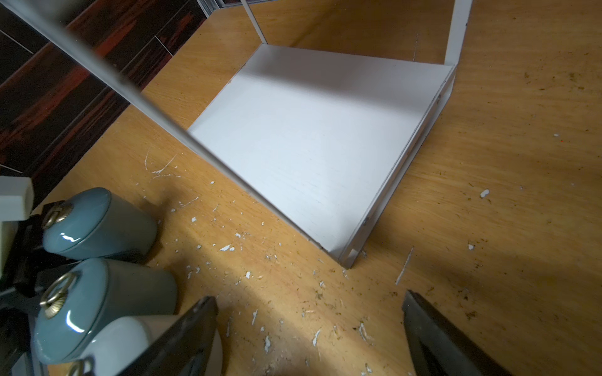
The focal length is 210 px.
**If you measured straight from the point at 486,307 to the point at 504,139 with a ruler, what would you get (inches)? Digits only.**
5.2

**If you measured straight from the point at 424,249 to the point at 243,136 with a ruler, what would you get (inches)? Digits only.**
8.8

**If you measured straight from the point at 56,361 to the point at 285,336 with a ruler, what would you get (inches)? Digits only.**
7.0

